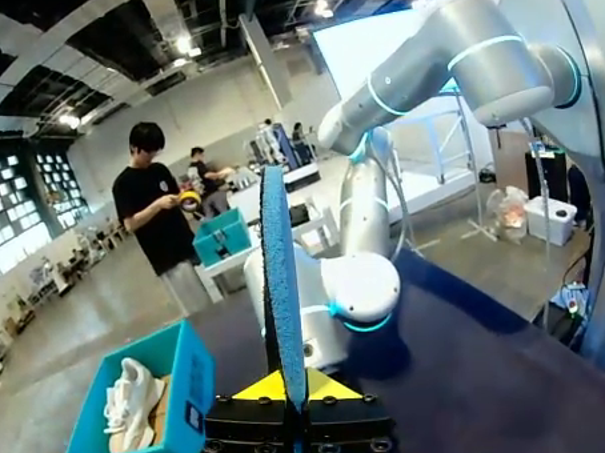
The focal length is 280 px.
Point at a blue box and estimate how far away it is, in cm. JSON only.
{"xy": [223, 235], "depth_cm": 143.3}
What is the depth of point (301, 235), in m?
1.521
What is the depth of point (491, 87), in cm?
22.0
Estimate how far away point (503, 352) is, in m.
0.386
